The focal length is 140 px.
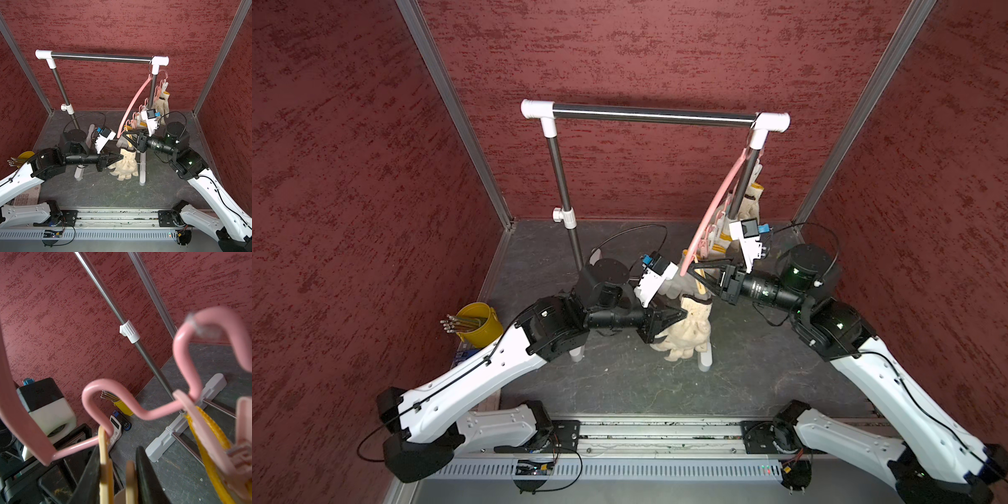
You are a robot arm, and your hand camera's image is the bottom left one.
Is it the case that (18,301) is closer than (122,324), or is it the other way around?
(122,324)

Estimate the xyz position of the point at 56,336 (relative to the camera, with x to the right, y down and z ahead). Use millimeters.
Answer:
(-321, -181, 638)

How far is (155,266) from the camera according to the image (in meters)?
0.673

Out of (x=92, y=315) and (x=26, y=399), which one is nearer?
(x=26, y=399)

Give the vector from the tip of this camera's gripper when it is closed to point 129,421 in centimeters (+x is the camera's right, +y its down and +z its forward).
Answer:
(2.0, 15.8, 63.6)

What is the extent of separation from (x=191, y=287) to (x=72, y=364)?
63.1 cm

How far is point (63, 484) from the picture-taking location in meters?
0.136

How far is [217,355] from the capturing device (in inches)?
26.24

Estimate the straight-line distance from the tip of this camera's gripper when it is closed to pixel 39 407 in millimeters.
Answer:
72

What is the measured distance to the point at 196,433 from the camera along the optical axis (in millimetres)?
87

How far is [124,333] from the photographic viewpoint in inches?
14.68

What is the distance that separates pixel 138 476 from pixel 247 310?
0.680 meters

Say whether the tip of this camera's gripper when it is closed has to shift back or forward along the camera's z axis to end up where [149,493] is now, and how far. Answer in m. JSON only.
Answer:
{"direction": "back", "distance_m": 0.035}

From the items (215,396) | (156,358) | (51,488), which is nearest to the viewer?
(51,488)

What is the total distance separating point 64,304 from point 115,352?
12.72 inches

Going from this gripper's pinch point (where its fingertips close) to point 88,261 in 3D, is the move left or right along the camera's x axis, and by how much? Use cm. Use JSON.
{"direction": "left", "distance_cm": 7.2}

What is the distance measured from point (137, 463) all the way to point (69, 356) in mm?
681

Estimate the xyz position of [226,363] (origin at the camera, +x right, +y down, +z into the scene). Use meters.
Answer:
(0.417, -0.056, 0.608)

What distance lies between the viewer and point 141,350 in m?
0.383

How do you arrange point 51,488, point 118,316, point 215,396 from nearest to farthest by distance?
point 51,488 < point 118,316 < point 215,396

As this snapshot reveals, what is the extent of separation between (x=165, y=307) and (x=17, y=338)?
758mm

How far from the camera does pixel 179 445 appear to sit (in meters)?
0.507

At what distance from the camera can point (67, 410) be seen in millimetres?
116

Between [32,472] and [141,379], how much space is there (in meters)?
0.787

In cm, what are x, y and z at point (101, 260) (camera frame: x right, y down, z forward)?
(-11.4, -51.2, 64.7)

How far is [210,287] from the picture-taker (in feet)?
1.831
